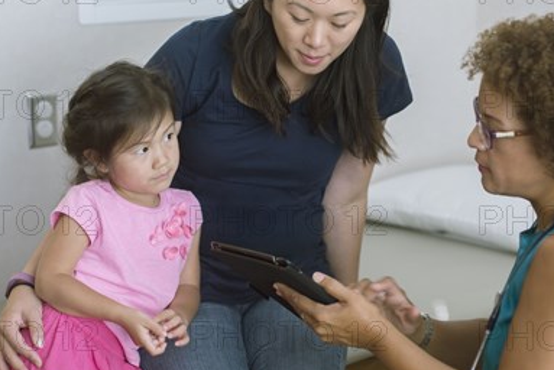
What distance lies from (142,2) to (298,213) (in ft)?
2.29

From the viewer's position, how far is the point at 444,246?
2.74 metres

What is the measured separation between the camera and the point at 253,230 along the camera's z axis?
200cm

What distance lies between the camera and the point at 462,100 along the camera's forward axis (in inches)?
124

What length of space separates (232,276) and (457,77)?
1.34 meters

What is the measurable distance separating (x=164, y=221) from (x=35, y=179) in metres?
0.63

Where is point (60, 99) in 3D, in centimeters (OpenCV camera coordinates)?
(-44, -18, 241)

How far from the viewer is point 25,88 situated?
93.2 inches

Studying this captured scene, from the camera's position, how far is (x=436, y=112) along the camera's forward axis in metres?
3.11

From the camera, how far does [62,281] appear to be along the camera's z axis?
1.77 m

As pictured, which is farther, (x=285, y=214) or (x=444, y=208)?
(x=444, y=208)

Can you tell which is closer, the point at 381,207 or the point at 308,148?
the point at 308,148

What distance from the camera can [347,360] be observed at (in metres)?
2.10

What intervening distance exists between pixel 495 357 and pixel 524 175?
0.25 metres

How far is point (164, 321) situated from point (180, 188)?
13.1 inches

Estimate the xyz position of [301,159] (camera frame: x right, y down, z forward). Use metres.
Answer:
(0.04, -0.04, 2.01)

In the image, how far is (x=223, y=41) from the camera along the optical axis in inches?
78.2

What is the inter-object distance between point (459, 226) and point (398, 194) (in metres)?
0.20

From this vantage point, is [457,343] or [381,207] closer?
[457,343]

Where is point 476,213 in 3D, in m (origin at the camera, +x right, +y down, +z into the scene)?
(0.46, 0.07, 2.71)

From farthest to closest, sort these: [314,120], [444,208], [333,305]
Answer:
[444,208], [314,120], [333,305]

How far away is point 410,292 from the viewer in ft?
7.85

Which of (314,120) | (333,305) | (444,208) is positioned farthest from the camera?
(444,208)
